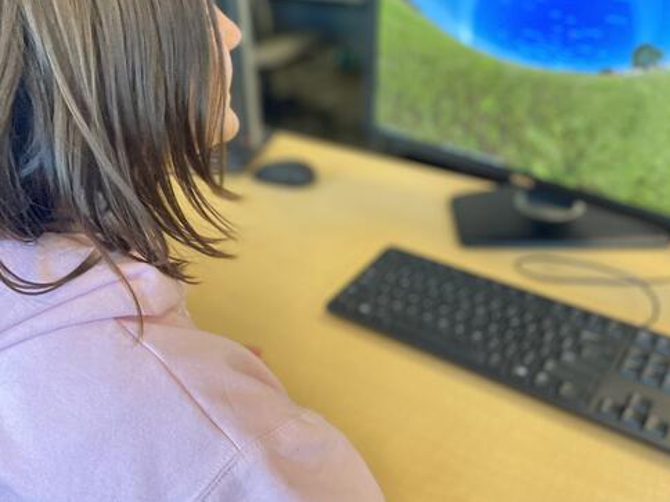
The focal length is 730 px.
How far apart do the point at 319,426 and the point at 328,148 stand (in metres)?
0.74

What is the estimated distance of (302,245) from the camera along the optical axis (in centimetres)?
97

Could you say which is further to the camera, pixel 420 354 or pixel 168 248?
pixel 420 354

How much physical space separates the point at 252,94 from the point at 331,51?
214cm

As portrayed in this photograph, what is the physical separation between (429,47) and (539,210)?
0.88 feet

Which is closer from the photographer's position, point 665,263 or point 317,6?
point 665,263

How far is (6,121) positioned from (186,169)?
5.4 inches

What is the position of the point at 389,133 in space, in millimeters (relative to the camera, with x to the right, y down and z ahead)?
(80, -171, 1048)

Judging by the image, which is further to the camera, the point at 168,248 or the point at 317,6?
the point at 317,6

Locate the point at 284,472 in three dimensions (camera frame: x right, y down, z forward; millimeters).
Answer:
(-34, 149, 494)

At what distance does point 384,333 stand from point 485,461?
0.18 m

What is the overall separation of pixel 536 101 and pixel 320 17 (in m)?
2.90

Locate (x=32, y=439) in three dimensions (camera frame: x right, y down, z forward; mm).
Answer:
(-189, 117, 463)

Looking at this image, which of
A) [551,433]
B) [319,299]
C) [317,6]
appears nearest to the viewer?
[551,433]

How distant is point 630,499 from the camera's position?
610 millimetres

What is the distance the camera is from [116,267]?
0.49 metres

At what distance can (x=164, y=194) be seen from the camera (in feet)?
1.76

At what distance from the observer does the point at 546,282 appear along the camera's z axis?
0.88 meters

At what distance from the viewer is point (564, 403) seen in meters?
0.68

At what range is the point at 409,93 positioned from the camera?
996mm

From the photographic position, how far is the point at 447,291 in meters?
0.82

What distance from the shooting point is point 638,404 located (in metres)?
0.67

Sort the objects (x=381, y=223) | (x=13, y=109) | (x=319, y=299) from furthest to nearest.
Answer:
(x=381, y=223)
(x=319, y=299)
(x=13, y=109)
